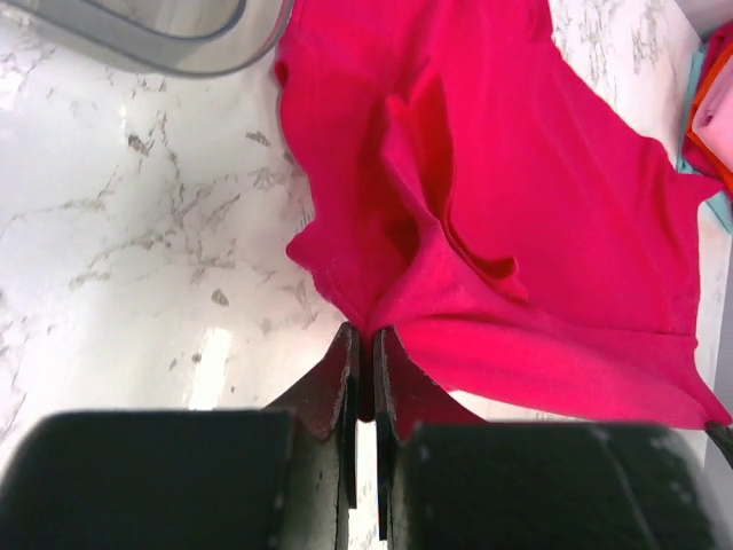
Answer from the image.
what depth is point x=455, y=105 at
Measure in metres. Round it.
About 0.31m from the camera.
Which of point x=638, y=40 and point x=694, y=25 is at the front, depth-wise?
Pretty sure it's point x=638, y=40.
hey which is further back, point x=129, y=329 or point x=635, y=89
That would be point x=635, y=89.
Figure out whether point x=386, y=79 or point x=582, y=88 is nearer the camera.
point x=386, y=79
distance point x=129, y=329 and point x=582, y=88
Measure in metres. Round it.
I'd say 0.41m.
